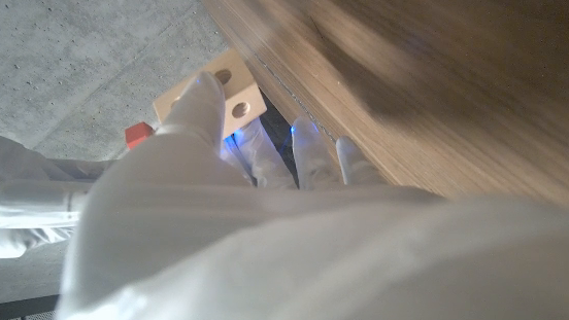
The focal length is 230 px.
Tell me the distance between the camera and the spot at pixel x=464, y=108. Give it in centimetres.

Roughly 11.5 cm.

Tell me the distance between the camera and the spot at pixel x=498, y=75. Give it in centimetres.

Roughly 9.2 cm.

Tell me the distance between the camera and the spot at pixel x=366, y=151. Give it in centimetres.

Roughly 26.7 cm.

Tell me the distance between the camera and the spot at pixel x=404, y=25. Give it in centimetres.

Roughly 11.6 cm.

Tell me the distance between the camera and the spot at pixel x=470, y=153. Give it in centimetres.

Roughly 12.9 cm.

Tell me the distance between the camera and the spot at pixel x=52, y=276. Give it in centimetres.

Roughly 107.7 cm.

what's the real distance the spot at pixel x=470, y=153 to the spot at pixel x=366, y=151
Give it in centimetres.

Somewhere around 13.8 cm.

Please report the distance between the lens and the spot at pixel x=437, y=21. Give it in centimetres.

Looks like 10.1 cm.

